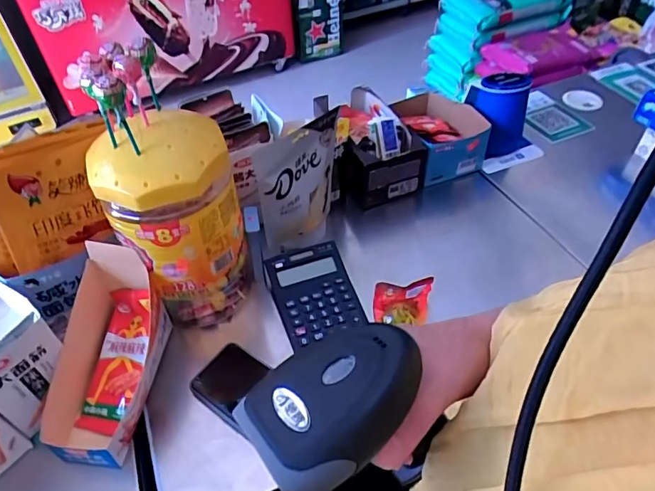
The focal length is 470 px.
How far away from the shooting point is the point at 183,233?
47.6 cm

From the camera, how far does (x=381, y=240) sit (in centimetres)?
71.5

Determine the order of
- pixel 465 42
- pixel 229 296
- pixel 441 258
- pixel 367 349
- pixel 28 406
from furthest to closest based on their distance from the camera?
pixel 465 42 > pixel 441 258 > pixel 229 296 > pixel 28 406 > pixel 367 349

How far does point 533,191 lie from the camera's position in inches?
29.82

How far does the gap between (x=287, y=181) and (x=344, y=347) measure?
386 millimetres

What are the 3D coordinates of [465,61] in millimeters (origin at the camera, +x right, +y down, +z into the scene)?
(631, -847, 2216)

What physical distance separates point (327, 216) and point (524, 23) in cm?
192.6

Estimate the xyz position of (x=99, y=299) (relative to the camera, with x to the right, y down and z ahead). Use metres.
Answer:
(-0.274, 0.065, 0.551)

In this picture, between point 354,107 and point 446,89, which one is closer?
point 354,107

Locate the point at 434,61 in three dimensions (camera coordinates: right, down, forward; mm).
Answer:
(523, -904, 2355)

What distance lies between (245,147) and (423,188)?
1.017 feet

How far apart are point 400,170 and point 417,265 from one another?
152 millimetres

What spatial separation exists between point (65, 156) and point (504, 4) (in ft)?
7.174

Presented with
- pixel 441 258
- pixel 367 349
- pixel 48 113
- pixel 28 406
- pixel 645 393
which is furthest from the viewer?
pixel 48 113

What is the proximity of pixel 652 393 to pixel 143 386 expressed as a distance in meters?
0.460

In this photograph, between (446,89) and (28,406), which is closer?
(28,406)

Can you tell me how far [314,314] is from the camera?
59.5 cm

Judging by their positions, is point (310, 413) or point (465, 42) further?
point (465, 42)

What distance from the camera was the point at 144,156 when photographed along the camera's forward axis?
1.442 ft

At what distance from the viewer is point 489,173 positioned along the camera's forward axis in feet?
2.636

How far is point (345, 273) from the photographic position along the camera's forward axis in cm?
63.8

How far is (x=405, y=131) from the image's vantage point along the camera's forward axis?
2.467 ft

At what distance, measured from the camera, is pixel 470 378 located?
25.6 cm
